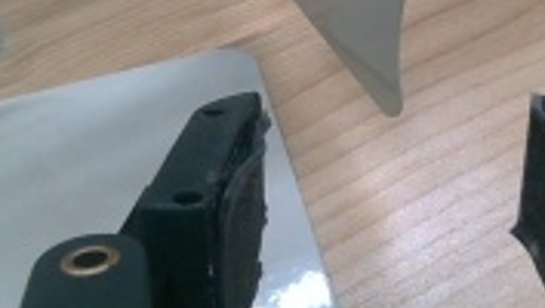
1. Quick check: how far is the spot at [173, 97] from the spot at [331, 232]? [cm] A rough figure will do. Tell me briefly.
The distance is about 6 centimetres.
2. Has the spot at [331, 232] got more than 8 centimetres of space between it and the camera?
yes
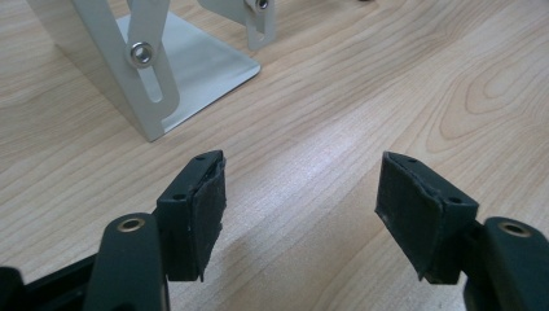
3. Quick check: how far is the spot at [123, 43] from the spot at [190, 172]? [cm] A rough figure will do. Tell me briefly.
The distance is about 7 centimetres.
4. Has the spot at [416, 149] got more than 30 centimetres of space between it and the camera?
no
